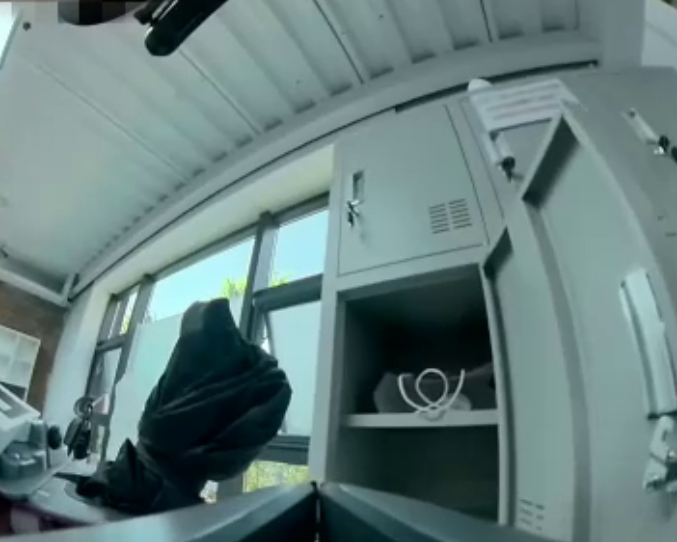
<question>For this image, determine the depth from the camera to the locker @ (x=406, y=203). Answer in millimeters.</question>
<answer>I'd estimate 541 mm.</answer>
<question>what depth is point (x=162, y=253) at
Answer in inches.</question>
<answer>It's about 96.3 in away.</answer>
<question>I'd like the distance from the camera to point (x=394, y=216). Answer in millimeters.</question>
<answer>Depth: 539 mm.</answer>
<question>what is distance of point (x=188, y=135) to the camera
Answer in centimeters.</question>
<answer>It's about 187.0 cm away.</answer>
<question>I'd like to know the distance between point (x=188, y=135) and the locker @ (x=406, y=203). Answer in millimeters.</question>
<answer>Around 1949 mm, point to point.</answer>
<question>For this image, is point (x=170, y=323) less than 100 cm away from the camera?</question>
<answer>No.</answer>
